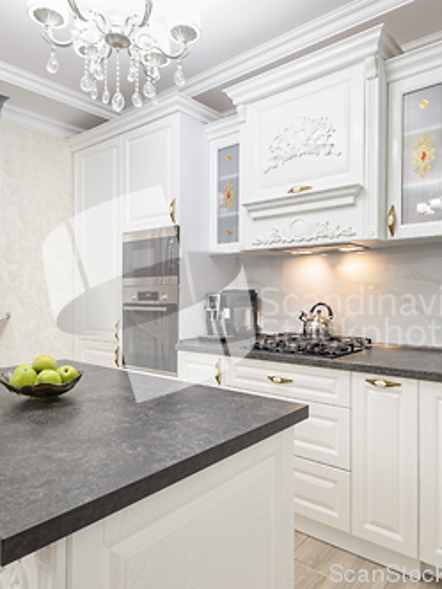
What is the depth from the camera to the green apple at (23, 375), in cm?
125.8
